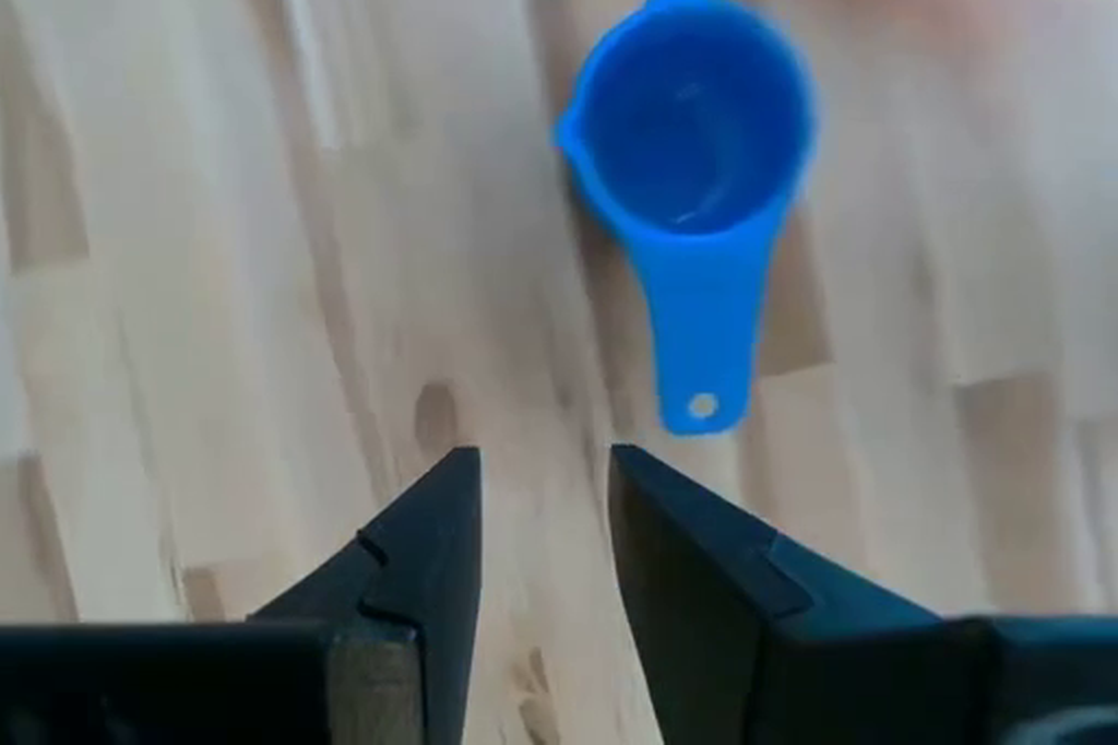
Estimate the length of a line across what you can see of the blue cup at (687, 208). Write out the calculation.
Real size: about 6.6 cm
Endpoints: (617, 235), (807, 164)
Apparent size = sqrt((807 - 617)^2 + (235 - 164)^2) = 203 px
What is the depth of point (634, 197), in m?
0.265
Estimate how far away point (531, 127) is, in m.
0.266
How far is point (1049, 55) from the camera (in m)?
0.263
